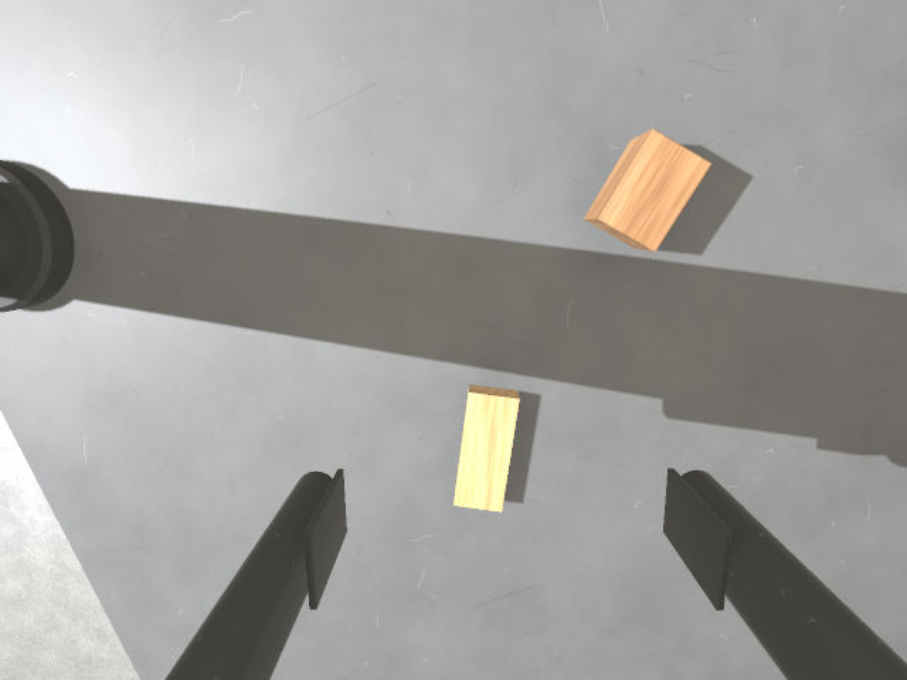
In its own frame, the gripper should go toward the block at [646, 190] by 7.7 centimeters to the right and 10.0 centimeters up.
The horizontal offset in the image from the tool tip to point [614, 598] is 9.1 centimeters to the right.
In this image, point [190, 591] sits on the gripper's left.
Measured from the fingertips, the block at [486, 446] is 15.9 centimeters away.
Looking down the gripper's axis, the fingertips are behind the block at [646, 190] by 12.0 centimeters.
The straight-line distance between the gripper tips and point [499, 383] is 16.7 centimeters.
